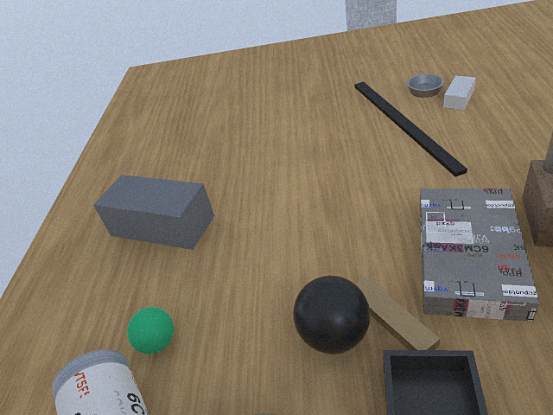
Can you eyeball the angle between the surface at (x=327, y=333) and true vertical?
27°.

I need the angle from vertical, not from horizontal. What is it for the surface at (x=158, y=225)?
0°.

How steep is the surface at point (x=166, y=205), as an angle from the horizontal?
0°.

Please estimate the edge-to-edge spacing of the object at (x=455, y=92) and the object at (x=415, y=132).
6.2 cm.

